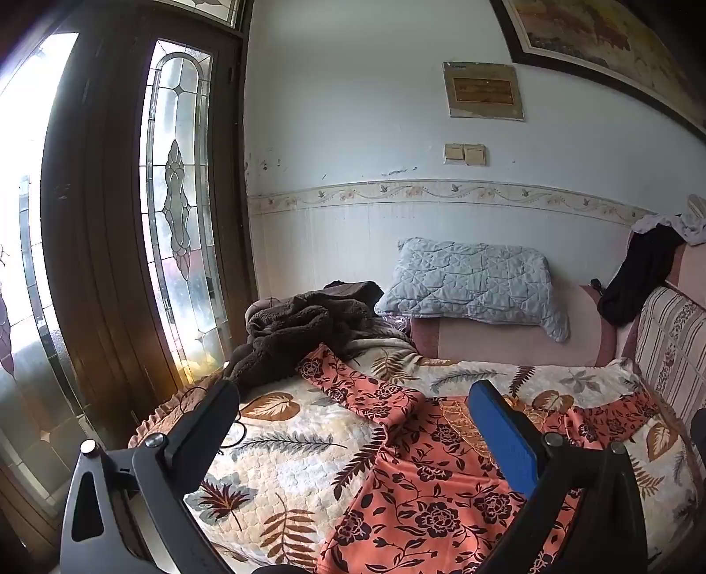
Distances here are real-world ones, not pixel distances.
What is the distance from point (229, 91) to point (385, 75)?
78.4 centimetres

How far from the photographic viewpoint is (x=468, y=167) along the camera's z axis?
0.929 m

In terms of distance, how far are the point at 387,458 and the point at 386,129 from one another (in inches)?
46.61

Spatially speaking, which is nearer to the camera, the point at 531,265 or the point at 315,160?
the point at 531,265

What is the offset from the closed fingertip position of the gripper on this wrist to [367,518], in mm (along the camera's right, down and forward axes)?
(26, 316, 211)

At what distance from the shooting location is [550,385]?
62.5 centimetres

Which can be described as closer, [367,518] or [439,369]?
[367,518]

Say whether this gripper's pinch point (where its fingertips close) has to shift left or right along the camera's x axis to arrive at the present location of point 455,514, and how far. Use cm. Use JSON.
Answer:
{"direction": "right", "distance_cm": 17.4}

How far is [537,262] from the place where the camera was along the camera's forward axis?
0.788 m

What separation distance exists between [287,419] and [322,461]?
0.521 ft

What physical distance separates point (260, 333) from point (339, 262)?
1.966 ft

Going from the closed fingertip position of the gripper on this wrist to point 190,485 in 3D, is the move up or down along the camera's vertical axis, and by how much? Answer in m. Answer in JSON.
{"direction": "down", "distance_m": 0.022}

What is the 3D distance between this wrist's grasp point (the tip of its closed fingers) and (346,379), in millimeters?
633

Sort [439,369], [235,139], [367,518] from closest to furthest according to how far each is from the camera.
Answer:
1. [367,518]
2. [439,369]
3. [235,139]

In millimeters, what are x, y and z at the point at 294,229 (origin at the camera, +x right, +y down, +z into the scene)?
(-290, -376, 1304)

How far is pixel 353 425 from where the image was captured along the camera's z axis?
0.558 m

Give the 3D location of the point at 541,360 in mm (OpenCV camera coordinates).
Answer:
(642, 190, 742)

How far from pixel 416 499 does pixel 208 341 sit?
1104mm

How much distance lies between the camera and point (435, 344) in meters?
0.885

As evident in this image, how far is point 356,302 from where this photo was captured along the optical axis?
95.4cm

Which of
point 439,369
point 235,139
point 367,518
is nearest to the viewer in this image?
point 367,518

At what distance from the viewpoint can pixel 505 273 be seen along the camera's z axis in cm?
78.4

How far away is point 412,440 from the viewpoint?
0.523 meters

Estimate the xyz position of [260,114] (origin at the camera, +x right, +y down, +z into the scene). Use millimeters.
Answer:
(-489, -1024, 1137)

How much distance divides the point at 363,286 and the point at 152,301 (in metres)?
0.833

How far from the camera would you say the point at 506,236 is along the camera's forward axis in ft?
3.140
